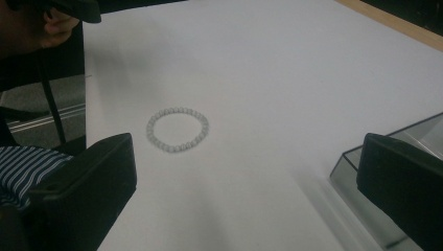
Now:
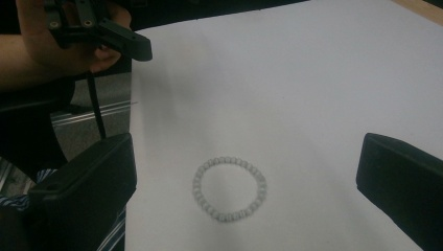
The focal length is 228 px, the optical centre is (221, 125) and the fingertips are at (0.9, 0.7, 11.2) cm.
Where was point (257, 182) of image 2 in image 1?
[201, 123]
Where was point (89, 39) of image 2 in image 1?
[37, 2]
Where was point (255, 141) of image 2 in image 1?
[199, 95]
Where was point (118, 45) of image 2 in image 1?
[68, 6]
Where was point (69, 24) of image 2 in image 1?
out of view
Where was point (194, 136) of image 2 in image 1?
[147, 96]
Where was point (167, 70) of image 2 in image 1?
[120, 48]
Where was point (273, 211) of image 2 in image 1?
[214, 141]
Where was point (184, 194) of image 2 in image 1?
[138, 137]
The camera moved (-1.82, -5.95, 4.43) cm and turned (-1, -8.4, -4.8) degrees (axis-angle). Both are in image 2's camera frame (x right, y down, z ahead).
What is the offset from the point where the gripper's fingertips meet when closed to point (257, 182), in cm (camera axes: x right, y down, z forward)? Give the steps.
In image 1: (201, 123)
Lens distortion: small
With the camera's turn undone = (201, 123) rotated by (1, 8.4, 4.8) degrees = (235, 119)
Disparity in y = 119 - 182 = -63 px
Pixels from centre = 119 - 125 = -6 px
Depth = (focal length * move down - pixels from centre * move ahead) / disparity = (228 * (-5.95) - (-6) * 4.43) / (-63) = (-1356.6 - (-26.58)) / (-63) = -1330.02 / (-63) = 21.1 cm
Right of the camera = (x - centre x) * depth / focal length = (257 - 221) * 21.1 / 228 = 3.3 cm
Down from the camera = (y - centre y) * depth / focal length = (182 - 125) * 21.1 / 228 = 5.3 cm
Offset = (right, down, depth) - fingertips = (3.3, 5.3, 21.1) - (0.9, 0.7, 11.2) = (2.4, 4.6, 9.9) cm
Between the fingers? no
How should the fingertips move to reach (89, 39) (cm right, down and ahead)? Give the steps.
In image 1: (37, 2)
Lens distortion: small
With the camera's turn undone = (37, 2) rotated by (1, 8.4, 4.8) degrees = (95, -4)
Disparity in y = -4 - 39 = -43 px
Pixels from centre = -4 - 125 = -129 px
Depth = (focal length * move down - pixels from centre * move ahead) / disparity = (228 * (-5.95) - (-129) * 4.43) / (-43) = (-1356.6 - (-571.47)) / (-43) = -785.13 / (-43) = 18.3 cm
Right of the camera = (x - centre x) * depth / focal length = (89 - 221) * 18.3 / 228 = -10.6 cm
Down from the camera = (y - centre y) * depth / focal length = (39 - 125) * 18.3 / 228 = -6.9 cm
Offset = (right, down, depth) - fingertips = (-10.6, -6.9, 18.3) - (0.9, 0.7, 11.2) = (-11.5, -7.6, 7.1) cm
Between the fingers? no
